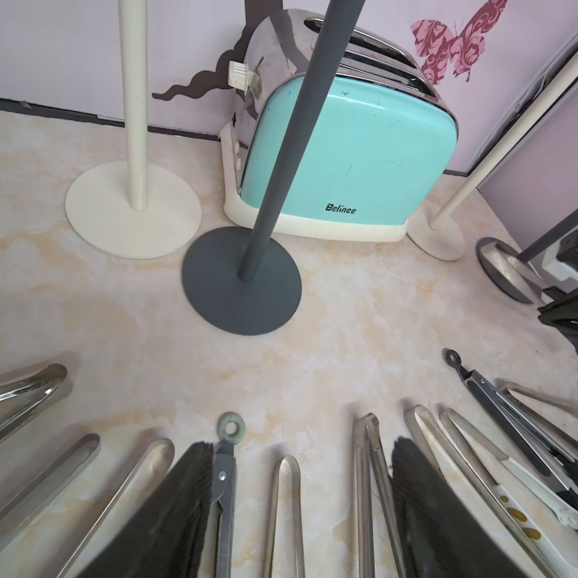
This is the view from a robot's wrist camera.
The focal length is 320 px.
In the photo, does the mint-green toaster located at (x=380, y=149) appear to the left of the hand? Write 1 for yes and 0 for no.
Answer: 0
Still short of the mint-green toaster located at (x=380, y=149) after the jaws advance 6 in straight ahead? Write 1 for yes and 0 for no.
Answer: 1
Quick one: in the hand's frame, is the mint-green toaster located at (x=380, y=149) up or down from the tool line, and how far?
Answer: up by 1.8 in
